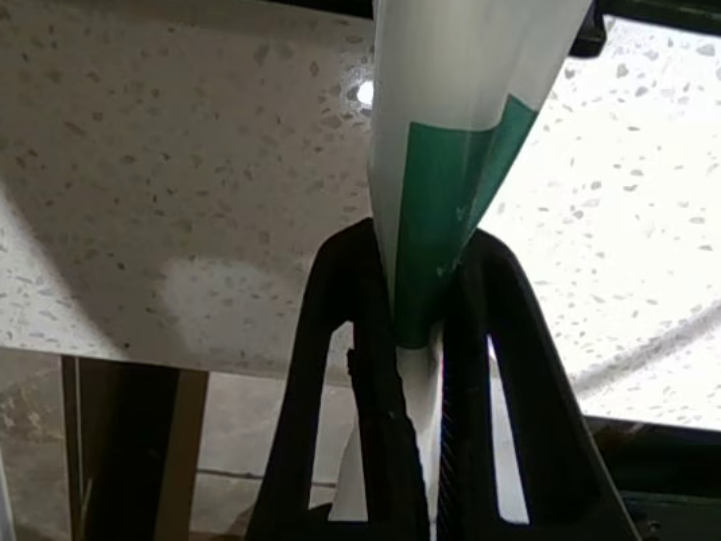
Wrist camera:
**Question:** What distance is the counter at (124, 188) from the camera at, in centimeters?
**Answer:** 23.0 cm

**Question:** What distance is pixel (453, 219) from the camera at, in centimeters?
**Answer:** 10.7 cm

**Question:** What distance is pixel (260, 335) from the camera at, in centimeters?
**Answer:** 27.5 cm

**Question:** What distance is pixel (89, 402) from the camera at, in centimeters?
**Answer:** 81.8 cm

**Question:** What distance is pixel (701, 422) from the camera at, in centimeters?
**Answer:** 31.3 cm

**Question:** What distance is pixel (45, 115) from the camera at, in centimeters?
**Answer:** 21.2 cm

